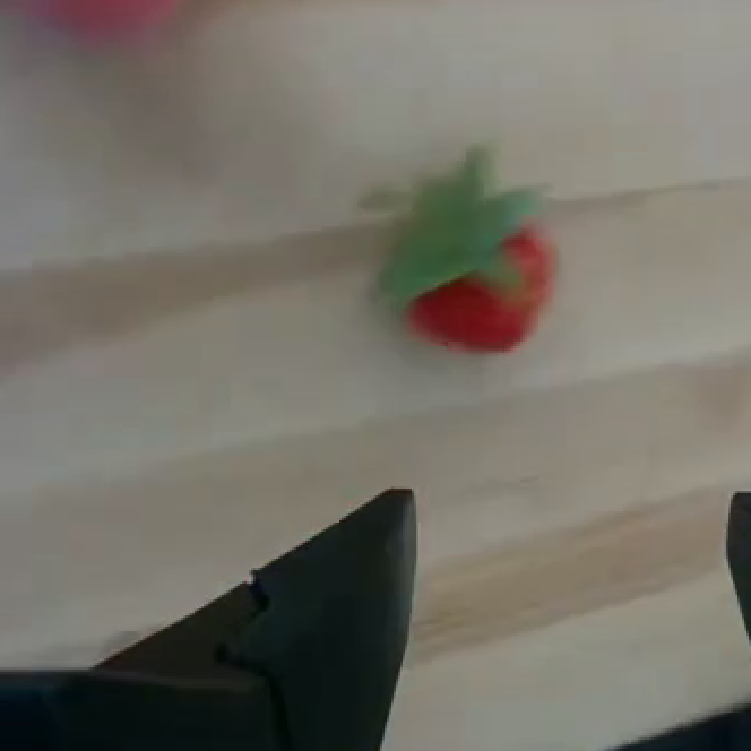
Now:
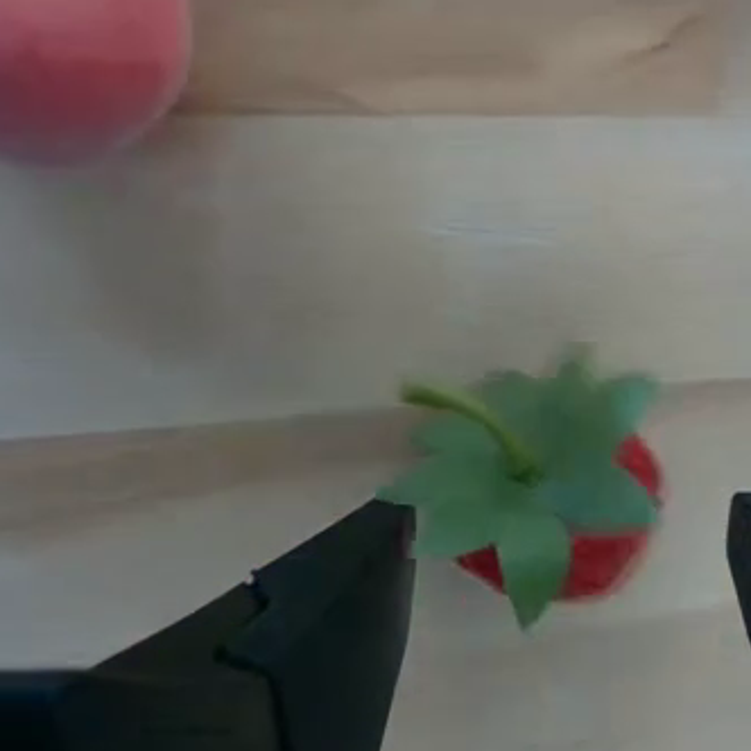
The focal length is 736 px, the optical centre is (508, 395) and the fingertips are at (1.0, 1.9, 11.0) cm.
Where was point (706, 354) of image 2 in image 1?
[586, 175]
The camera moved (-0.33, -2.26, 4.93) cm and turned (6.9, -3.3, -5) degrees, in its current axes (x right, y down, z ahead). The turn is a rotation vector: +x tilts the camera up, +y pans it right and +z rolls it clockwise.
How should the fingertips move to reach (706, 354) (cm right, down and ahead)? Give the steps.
In image 1: (586, 175)
Lens distortion: small
Corrected for the turn = (586, 175) rotated by (-6.9, 3.3, 5) degrees = (641, 276)
Shift in y = 276 - 354 = -78 px
Pixels from centre = 276 - 395 = -119 px
Depth = (focal length × move down - pixels from centre × move ahead) / shift = (736 × (-2.26) - (-119) × 4.93) / (-78) = (-1663.36 - (-586.67)) / (-78) = -1076.69 / (-78) = 13.8 cm
Right of the camera = (x - centre x) × depth / focal length = (706 - 508) × 13.8 / 736 = 3.7 cm
Down from the camera = (y - centre y) × depth / focal length = (354 - 395) × 13.8 / 736 = -0.8 cm
From the fingertips = (right, down, depth) - fingertips = (3.7, -0.8, 13.8) - (1.0, 1.9, 11.0) = (2.7, -2.7, 2.8) cm
Between the fingers? no
